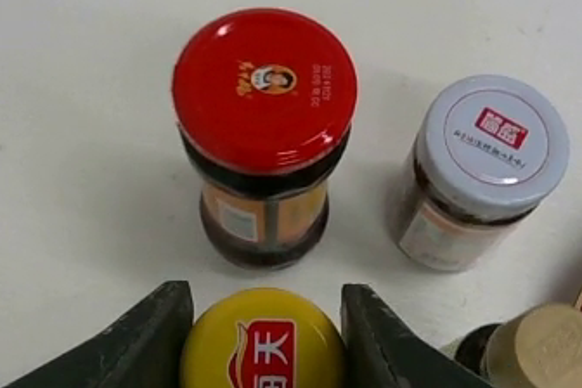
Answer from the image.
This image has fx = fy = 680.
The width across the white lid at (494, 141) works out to 6cm.
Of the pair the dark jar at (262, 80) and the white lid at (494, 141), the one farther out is the white lid.
